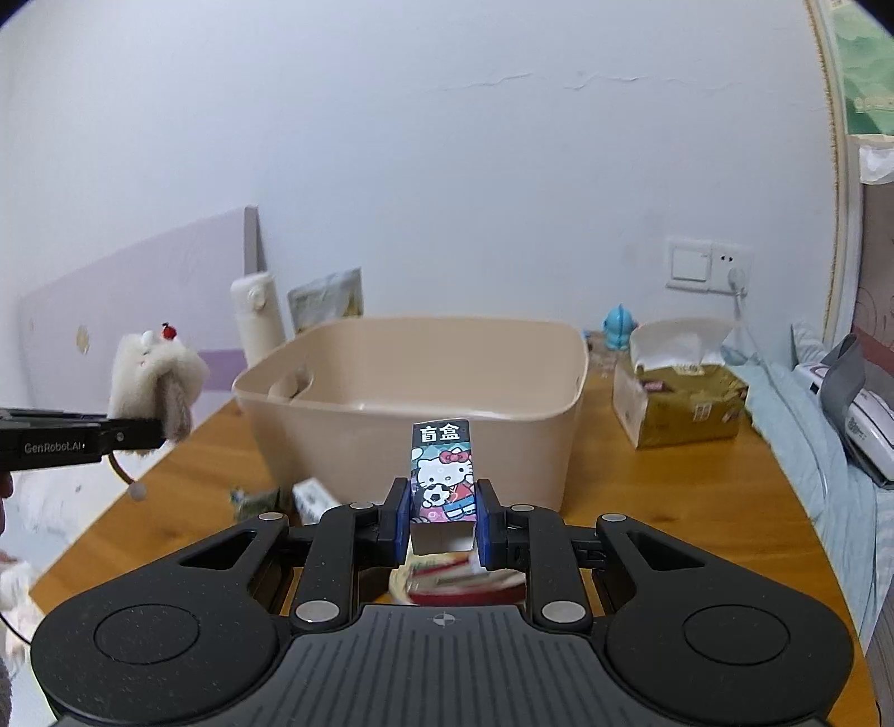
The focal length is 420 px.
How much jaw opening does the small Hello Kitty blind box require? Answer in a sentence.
To fit around the small Hello Kitty blind box, the fingers should spread 20 mm.
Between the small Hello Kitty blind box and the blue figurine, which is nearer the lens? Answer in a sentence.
Between the small Hello Kitty blind box and the blue figurine, the nearer to the camera turns out to be the small Hello Kitty blind box.
